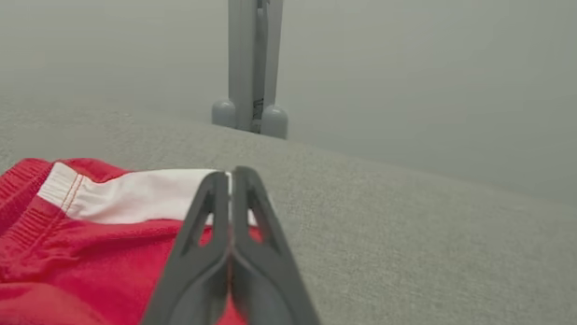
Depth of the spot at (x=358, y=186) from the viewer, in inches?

approximately 13.6 inches

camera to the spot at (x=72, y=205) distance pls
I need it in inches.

approximately 8.8 inches

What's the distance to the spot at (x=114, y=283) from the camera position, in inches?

approximately 7.7 inches

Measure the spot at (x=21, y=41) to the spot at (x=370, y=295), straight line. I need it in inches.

approximately 29.5 inches

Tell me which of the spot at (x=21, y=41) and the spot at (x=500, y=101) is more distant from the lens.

the spot at (x=21, y=41)

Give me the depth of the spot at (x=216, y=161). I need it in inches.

approximately 13.7 inches

